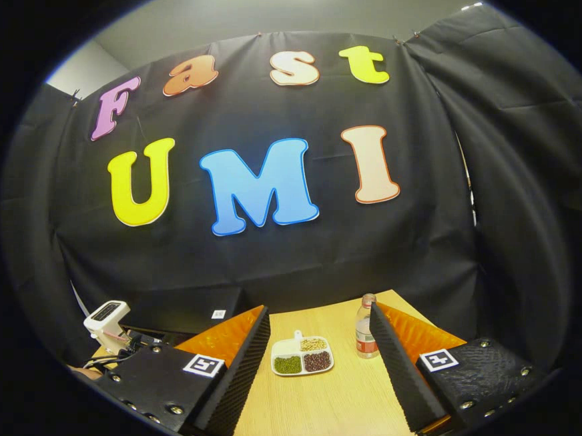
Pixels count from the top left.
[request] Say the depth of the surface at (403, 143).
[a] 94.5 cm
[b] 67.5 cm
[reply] b
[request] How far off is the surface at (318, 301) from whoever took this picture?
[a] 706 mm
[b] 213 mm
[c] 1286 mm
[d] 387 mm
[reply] a
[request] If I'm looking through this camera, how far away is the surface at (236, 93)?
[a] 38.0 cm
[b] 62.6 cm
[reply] b
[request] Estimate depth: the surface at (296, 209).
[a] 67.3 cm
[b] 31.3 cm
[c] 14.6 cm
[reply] a
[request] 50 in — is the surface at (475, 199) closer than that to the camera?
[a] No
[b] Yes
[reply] b
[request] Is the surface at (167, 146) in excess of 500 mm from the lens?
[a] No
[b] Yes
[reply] b
